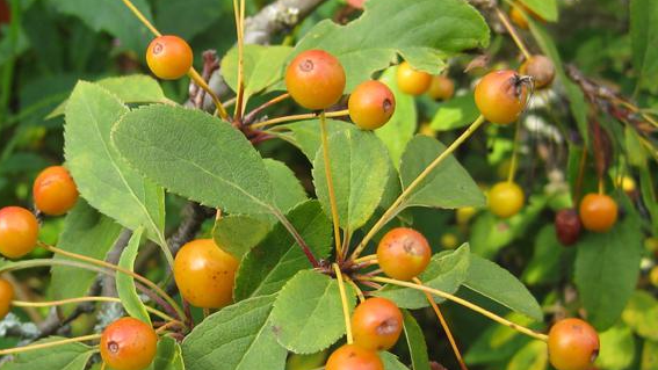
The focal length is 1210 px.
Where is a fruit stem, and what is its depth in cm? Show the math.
Location: (463, 303)
Opposite edges: (370, 277), (547, 338)
Size in the image = √((547 - 370)² + (338 - 277)²) = 187 px
Actual size ≈ 3.1 cm
Depth = focal length × actual size / size in the image = 1210 × 3.1 / 187 = 20.1 cm
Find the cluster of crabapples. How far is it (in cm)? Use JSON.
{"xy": [222, 267], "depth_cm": 21.1}
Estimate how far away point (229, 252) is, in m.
0.21
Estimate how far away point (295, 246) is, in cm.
21.1
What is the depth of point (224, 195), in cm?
20.7
